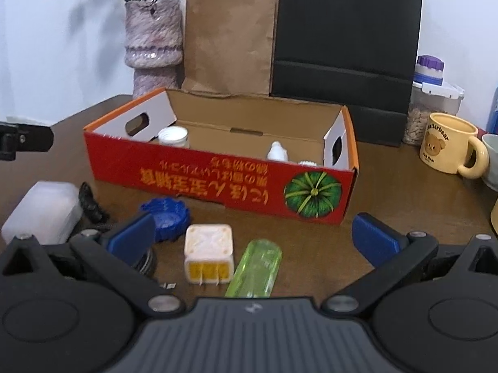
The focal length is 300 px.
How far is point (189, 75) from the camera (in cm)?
66.3
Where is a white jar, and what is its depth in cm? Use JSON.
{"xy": [173, 136], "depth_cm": 40.9}
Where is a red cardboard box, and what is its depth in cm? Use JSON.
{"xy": [213, 179], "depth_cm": 32.3}
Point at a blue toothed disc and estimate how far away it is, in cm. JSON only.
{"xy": [167, 216], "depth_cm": 29.2}
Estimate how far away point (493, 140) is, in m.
0.42
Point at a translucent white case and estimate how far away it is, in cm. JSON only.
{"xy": [42, 210], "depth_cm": 24.1}
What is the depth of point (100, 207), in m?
0.29
